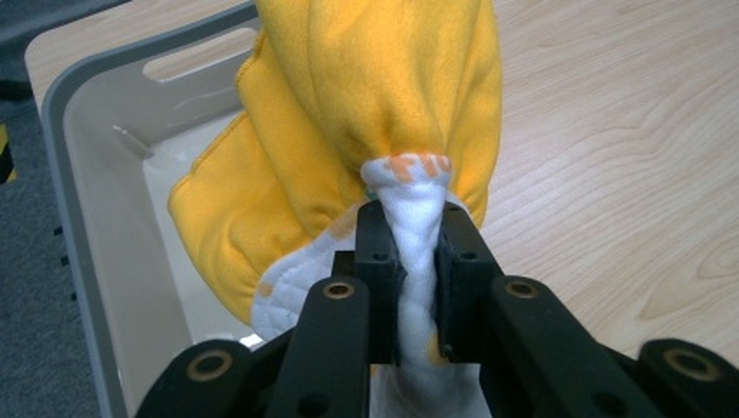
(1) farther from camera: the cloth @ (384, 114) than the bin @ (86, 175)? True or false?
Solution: False.
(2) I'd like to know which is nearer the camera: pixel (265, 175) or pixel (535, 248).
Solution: pixel (265, 175)
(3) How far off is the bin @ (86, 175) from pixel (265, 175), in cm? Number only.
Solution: 14.7
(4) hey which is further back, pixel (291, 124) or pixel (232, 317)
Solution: pixel (232, 317)
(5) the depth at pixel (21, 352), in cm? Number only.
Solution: 82.8
